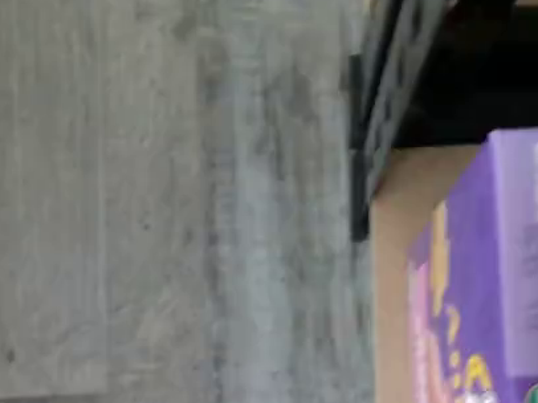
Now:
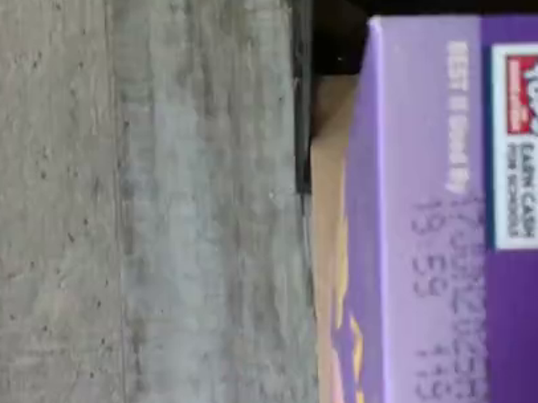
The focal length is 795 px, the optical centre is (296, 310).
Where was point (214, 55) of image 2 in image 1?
[284, 131]
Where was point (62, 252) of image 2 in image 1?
[160, 289]
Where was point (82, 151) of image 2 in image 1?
[177, 208]
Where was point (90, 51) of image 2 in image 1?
[185, 128]
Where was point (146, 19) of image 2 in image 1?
[230, 103]
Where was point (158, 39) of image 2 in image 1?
[239, 119]
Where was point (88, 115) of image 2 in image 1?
[182, 179]
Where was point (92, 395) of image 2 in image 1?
out of view
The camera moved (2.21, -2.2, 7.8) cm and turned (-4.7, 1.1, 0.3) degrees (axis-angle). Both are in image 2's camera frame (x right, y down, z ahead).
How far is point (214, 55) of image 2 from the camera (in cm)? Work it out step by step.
Same point in image 1: (284, 131)
Lens distortion: small
Corrected for the turn = (284, 131) rotated by (4.7, -1.1, -0.3) degrees = (267, 61)
Shift in x = 267 - 214 = 53 px
Pixels from centre = 267 - 296 = -29 px
Depth = (focal length * move right - pixels from centre * move ahead) / shift = (795 * 2.21 - (-29) * 7.8) / 53 = (1756.95 - (-226.2)) / 53 = 1983.15 / 53 = 37.4 cm
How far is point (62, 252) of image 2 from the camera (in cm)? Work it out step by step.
Same point in image 1: (160, 289)
Lens distortion: small
Corrected for the turn = (160, 289) rotated by (4.7, -1.1, -0.3) degrees = (143, 224)
Shift in x = 143 - 62 = 81 px
Pixels from centre = 143 - 296 = -153 px
Depth = (focal length * move right - pixels from centre * move ahead) / shift = (795 * 2.21 - (-153) * 7.8) / 81 = (1756.95 - (-1193.4)) / 81 = 2950.35 / 81 = 36.4 cm
